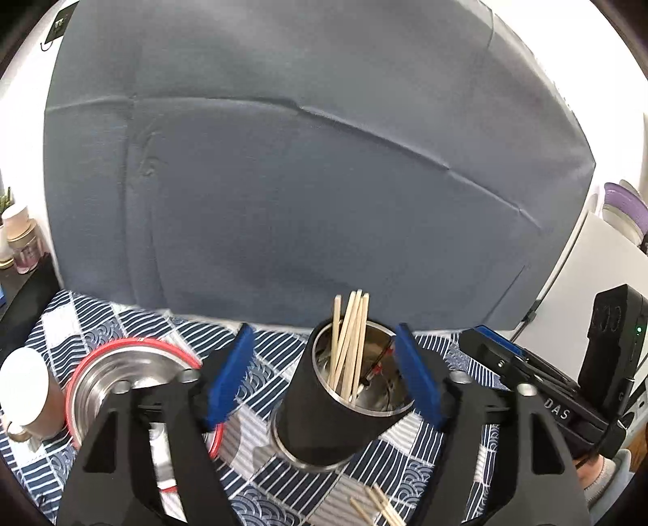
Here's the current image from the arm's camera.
In camera coordinates, point x=111, y=300 has a depth of 0.296 meters.
The actual distance between point x=111, y=300 and point x=473, y=233 is close to 0.611 meters.
Judging by eye, point x=473, y=233 is 0.359 meters from the camera.
